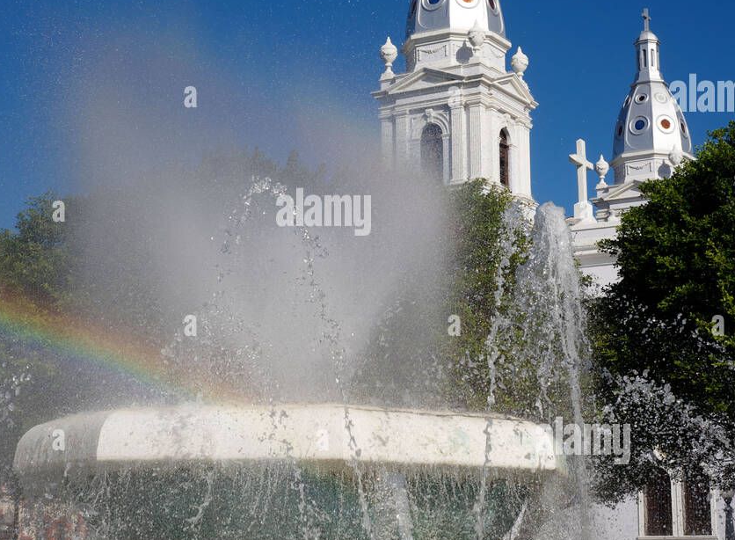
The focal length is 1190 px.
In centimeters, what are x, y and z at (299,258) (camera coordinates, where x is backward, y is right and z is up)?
(-1967, -113, 20)

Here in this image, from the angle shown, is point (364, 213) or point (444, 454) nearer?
point (444, 454)

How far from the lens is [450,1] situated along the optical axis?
190ft

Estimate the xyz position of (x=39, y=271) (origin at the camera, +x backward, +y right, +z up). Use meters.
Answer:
(-27.40, -7.63, -0.03)

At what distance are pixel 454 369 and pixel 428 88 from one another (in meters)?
33.4

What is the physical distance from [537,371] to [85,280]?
9.44 m

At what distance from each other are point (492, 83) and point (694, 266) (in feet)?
118

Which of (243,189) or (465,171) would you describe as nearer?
(243,189)

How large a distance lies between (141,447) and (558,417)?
13039 mm

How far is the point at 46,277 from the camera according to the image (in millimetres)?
27079

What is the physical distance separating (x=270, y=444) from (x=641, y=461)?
16.0m

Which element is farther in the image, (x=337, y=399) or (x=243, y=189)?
(x=243, y=189)

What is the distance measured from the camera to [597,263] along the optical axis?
5619 cm

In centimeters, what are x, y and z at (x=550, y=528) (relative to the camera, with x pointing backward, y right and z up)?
(-2025, 309, -435)

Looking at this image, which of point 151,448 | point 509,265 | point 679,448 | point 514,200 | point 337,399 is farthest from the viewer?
point 514,200

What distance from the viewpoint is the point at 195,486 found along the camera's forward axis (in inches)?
392

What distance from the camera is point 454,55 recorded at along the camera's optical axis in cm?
5734

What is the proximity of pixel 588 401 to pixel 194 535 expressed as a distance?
14465 mm

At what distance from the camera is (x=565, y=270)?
2107 cm

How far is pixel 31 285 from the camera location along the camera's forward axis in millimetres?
27146

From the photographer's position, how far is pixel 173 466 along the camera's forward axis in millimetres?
9651

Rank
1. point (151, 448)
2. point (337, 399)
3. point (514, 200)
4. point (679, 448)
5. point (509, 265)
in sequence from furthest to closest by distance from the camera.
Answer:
point (514, 200), point (509, 265), point (679, 448), point (337, 399), point (151, 448)

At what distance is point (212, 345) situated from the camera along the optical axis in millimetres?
14898
